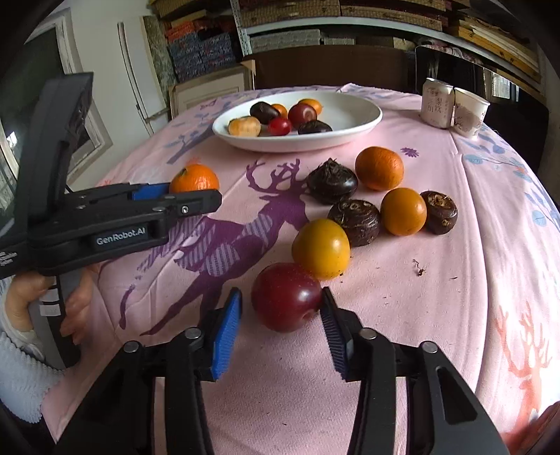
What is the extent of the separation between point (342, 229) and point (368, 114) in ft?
0.819

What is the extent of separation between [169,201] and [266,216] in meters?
0.087

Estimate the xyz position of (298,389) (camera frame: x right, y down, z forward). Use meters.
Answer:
(0.009, 0.081, 0.096)

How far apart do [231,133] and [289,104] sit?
177 mm

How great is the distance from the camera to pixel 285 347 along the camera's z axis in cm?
11.4

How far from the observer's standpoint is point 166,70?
1.024 m

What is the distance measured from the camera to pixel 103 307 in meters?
0.145

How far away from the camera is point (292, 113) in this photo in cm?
26.2

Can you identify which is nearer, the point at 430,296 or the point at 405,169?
the point at 430,296

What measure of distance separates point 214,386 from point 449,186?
27.6 cm

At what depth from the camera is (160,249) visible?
183 millimetres

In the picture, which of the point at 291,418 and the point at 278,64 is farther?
the point at 278,64

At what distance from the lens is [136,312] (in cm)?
14.1

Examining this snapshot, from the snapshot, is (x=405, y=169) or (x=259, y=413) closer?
(x=259, y=413)

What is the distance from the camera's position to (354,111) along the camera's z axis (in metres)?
0.307

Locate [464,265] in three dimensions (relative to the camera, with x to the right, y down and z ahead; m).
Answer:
(0.141, 0.021, 0.120)

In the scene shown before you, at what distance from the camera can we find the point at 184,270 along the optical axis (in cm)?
16.3

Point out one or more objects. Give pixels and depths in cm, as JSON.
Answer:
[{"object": "red plum", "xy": [285, 298], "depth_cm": 10.0}, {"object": "mandarin", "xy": [194, 179], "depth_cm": 15.5}, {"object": "yellow fruit", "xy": [320, 249], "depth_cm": 12.2}]
